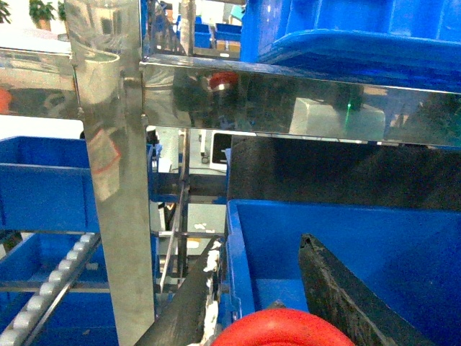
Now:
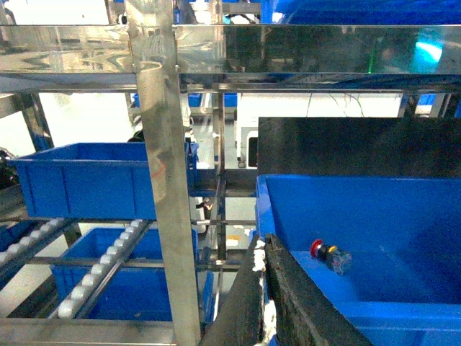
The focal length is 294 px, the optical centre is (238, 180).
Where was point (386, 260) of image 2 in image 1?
hidden
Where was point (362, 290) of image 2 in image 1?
hidden
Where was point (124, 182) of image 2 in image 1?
[74, 191]
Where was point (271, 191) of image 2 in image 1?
[243, 218]
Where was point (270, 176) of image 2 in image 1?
[242, 202]
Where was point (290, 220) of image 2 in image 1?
[260, 247]
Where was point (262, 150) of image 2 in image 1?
[235, 172]
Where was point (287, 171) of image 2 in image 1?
[260, 197]
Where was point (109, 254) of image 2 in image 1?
[51, 281]
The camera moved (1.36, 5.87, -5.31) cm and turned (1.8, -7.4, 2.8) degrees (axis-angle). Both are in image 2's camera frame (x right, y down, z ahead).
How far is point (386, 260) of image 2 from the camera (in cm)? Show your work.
Same point in image 1: hidden, so can't triangulate
Depth ≈ 57.2 cm
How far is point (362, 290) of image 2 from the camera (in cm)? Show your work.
Same point in image 1: hidden, so can't triangulate
Depth ≈ 50.4 cm
